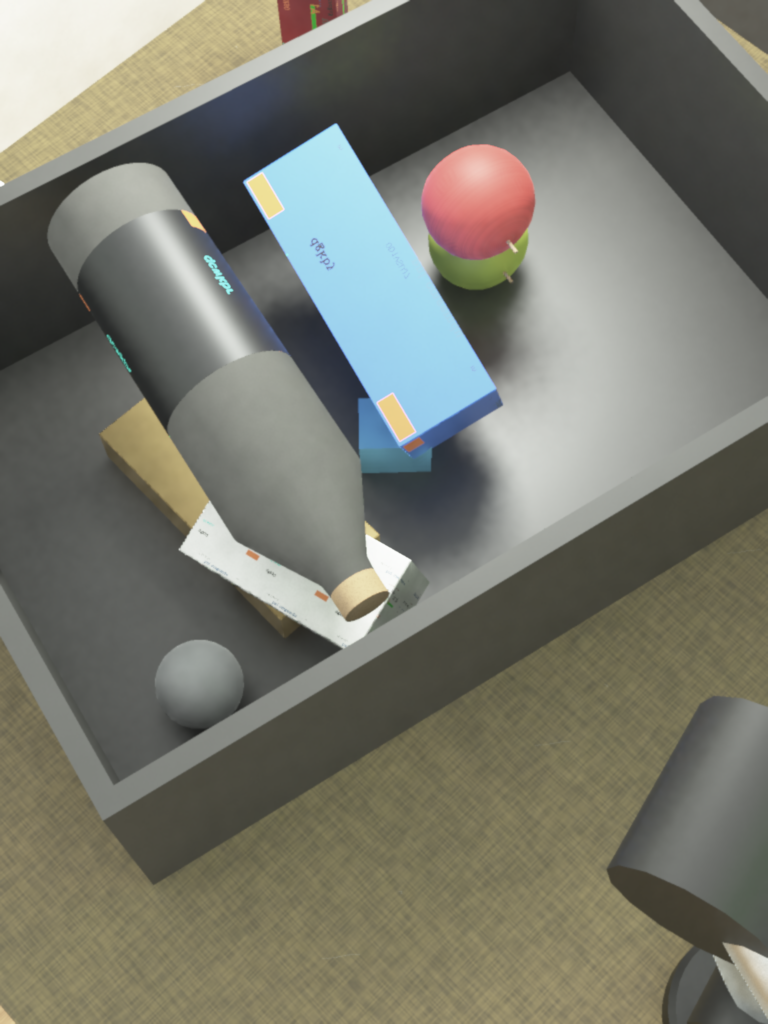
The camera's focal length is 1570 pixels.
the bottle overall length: 31.6 centimeters
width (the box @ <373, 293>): 7.1 centimeters
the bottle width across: 8.6 centimeters
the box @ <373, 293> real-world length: 21.5 centimeters
